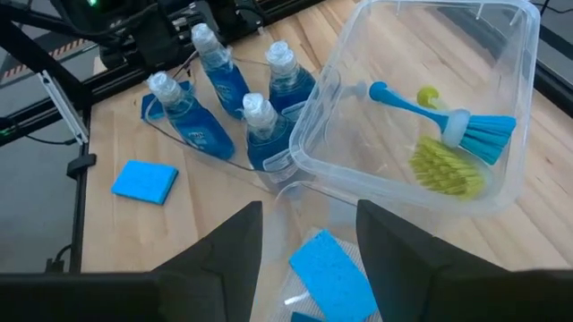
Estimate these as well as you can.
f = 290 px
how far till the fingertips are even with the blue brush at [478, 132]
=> approx. 12.3cm
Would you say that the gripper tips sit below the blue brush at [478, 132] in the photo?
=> yes
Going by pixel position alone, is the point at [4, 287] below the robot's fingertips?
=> yes
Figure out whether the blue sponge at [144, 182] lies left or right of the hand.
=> left
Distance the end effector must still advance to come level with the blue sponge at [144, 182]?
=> approx. 34.2cm
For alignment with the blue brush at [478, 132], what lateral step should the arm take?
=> right 14.1cm
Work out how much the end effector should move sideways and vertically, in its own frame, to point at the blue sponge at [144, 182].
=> left 24.1cm and down 14.3cm
